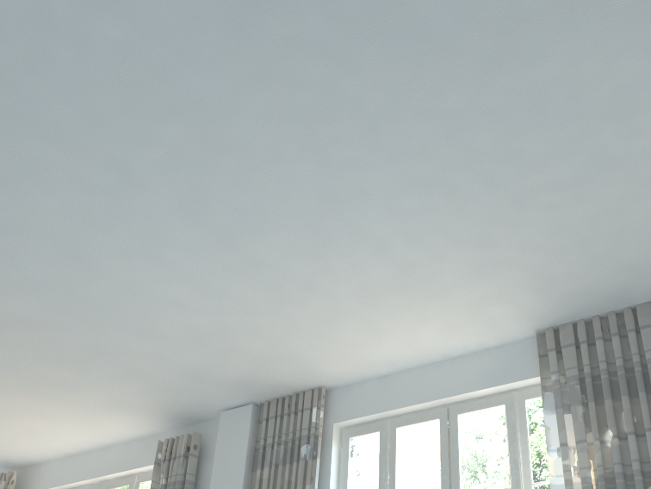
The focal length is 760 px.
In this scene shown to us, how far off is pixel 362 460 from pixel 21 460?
4.35 meters

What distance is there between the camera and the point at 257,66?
355cm

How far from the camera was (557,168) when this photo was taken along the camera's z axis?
397 cm

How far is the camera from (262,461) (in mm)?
6273

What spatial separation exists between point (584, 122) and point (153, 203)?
2383 mm

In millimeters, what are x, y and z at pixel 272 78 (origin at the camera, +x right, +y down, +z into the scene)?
(-245, -770, 3594)

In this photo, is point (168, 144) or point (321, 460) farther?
point (321, 460)

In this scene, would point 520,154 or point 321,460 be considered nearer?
point 520,154

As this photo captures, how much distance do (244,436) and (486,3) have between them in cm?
442

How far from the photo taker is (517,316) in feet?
17.1

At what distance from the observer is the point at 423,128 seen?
3796mm

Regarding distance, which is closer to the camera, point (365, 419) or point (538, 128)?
point (538, 128)

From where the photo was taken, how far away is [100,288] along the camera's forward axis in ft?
17.2

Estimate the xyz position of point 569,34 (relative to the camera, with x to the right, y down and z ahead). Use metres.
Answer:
(1.04, -0.90, 3.28)

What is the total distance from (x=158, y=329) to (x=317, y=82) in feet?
9.05

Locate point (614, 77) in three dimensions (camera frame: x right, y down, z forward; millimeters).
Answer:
(1306, -754, 3451)

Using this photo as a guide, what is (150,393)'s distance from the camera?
6612mm

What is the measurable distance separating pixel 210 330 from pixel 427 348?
1614 mm

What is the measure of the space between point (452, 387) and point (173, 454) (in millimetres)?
2735

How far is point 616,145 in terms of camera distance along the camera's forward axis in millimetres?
3800

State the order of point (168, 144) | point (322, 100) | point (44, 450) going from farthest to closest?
point (44, 450), point (168, 144), point (322, 100)

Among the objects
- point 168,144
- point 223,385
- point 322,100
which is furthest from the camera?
point 223,385

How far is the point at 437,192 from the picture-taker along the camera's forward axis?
4.18m
